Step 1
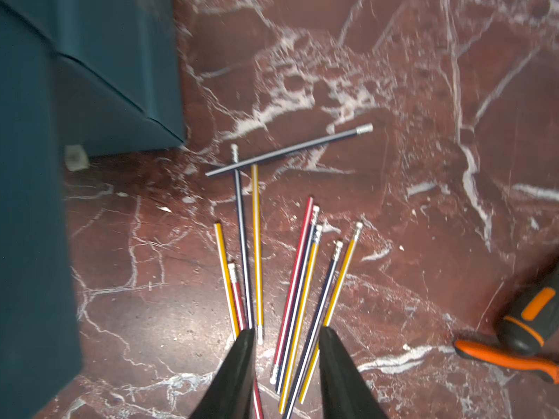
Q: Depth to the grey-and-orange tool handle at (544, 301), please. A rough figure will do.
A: 229 mm.
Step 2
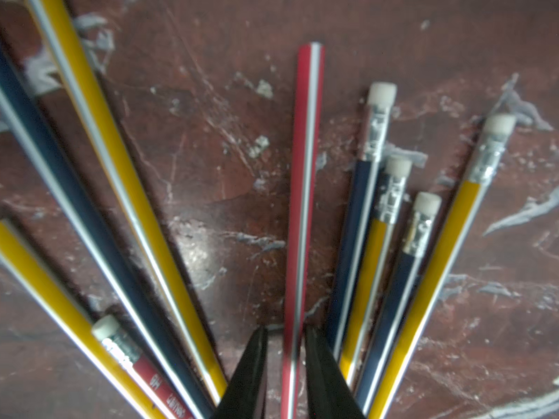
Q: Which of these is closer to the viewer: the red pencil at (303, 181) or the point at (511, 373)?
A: The red pencil at (303, 181).
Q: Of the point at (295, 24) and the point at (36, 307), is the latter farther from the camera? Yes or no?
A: Yes.
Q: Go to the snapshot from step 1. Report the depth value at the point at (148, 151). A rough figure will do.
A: 268 mm.
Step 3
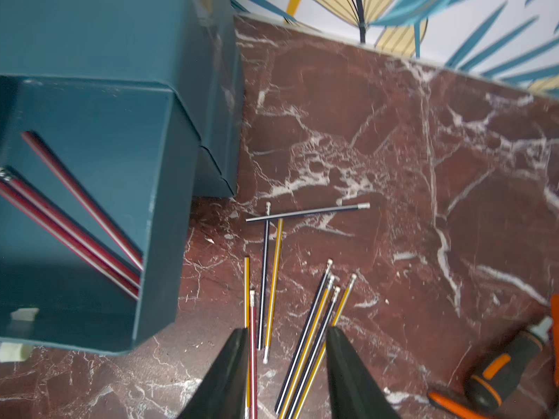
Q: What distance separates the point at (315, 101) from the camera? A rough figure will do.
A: 413 mm.
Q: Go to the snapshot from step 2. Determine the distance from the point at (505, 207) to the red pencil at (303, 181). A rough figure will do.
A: 75 mm.
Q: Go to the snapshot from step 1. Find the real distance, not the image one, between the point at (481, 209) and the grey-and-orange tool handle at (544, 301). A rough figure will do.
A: 98 mm.
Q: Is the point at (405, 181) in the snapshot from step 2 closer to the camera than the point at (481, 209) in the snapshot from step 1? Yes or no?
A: Yes.
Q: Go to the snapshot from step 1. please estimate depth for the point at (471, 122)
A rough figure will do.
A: 264 mm.
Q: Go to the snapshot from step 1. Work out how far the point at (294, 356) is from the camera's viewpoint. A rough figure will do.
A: 256 mm.
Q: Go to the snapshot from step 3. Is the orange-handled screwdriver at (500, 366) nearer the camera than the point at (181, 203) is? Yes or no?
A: No.
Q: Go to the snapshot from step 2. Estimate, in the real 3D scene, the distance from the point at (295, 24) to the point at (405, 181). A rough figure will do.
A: 53 mm.
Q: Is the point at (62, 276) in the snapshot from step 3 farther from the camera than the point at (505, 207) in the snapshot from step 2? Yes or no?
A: Yes.
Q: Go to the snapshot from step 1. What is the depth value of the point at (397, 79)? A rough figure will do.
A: 267 mm.
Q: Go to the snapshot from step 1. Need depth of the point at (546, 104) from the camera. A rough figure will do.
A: 263 mm.
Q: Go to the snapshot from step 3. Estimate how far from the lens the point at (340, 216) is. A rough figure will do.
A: 361 mm.
